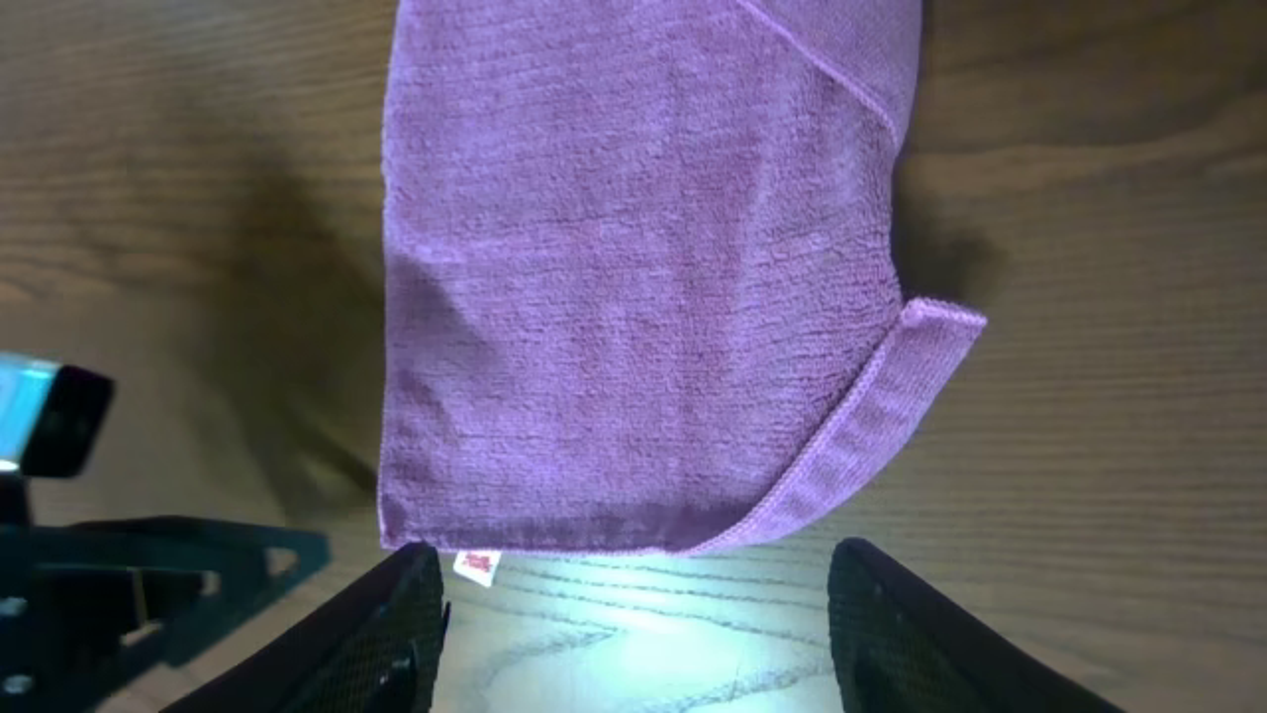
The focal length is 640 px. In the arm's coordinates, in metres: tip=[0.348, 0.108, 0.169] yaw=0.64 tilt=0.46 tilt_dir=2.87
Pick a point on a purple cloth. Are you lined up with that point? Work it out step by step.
Purple cloth: pixel (670, 369)
Spot straight below the gripper: (752, 417)
Gap right in the picture ≈ -0.037 m
Gap up in the picture ≈ 0.016 m
Picture right, in the arm's axes = (cos(yaw), sin(yaw)) = (cos(0.64), sin(0.64)) = (0.802, 0.597)
Picture up, in the arm's axes = (-sin(yaw), cos(yaw)) = (-0.597, 0.802)
Move = gap right · picture right + gap up · picture up = -0.037 · (0.802, 0.597) + 0.016 · (-0.597, 0.802) = (-0.039, -0.009) m
New position = tip + move = (0.348, 0.108) + (-0.039, -0.009) = (0.309, 0.099) m
Distance to move = √((-0.039)² + (-0.009)²) = 0.040 m
Lined up (within 0.02 m)? 0.040 ≥ 0.02, so no
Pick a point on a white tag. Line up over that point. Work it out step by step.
White tag: pixel (478, 561)
Spot straight below the gripper: (752, 417)
Gap right in the picture ≈ -0.133 m
Gap up in the picture ≈ -0.081 m
Picture right, in the arm's axes = (cos(yaw), sin(yaw)) = (cos(0.64), sin(0.64)) = (0.802, 0.597)
Picture up, in the arm's axes = (-sin(yaw), cos(yaw)) = (-0.597, 0.802)
Move = gap right · picture right + gap up · picture up = -0.133 · (0.802, 0.597) + (-0.081) · (-0.597, 0.802) = (-0.058, -0.144) m
New position = tip + move = (0.348, 0.108) + (-0.058, -0.144) = (0.290, -0.036) m
Distance to move = √((-0.058)² + (-0.144)²) = 0.155 m
Lined up already (within 0.02 m)? 0.155 ≥ 0.02, so no
